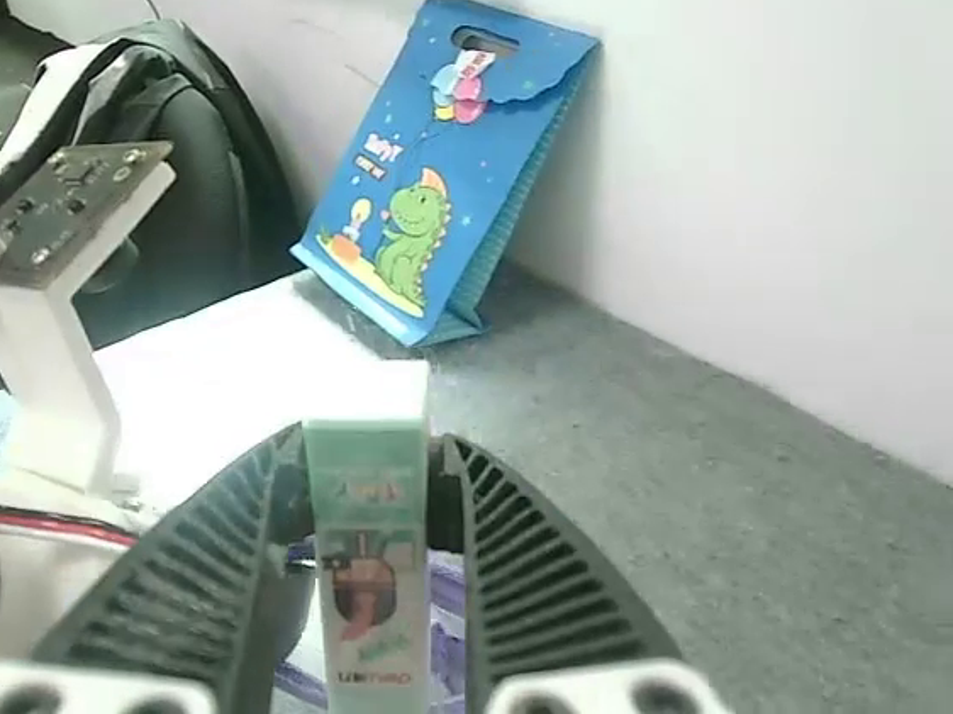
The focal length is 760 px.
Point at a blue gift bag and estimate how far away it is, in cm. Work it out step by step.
Pixel: (434, 172)
Endpoints: (372, 320), (503, 11)
Apparent size = √((503 − 372)² + (320 − 11)²) = 336 px
Real size ≈ 26.2 cm
Depth = focal length × real size / apparent size = 760 × 26.2 / 336 = 59.3 cm
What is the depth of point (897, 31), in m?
0.40
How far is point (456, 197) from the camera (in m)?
0.59
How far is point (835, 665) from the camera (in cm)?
36.8
